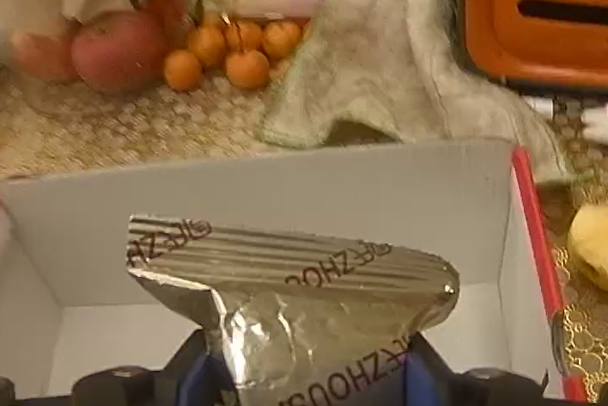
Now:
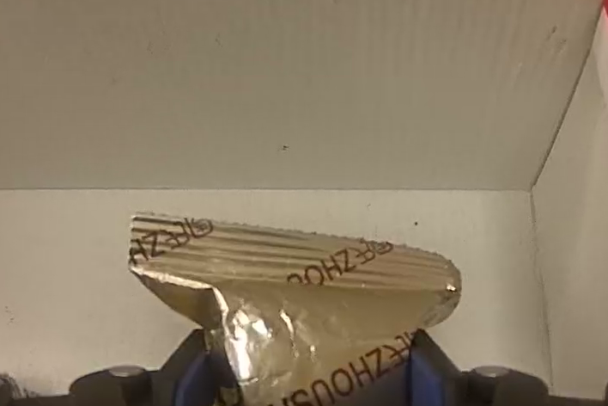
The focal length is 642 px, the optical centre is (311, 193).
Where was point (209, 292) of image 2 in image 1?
moved
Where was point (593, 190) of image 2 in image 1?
[519, 271]
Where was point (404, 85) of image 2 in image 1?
[405, 221]
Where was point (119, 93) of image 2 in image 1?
hidden
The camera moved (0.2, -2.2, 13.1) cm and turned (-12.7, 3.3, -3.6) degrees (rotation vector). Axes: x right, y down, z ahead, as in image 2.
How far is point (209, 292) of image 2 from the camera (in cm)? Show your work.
Match in image 1: it moved, so can't triangulate
Depth by eye ~ 13.0 cm
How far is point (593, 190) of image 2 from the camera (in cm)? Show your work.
Match in image 1: (519, 271)
Lens distortion: too large to triangulate
Depth by eye ~ 16.8 cm
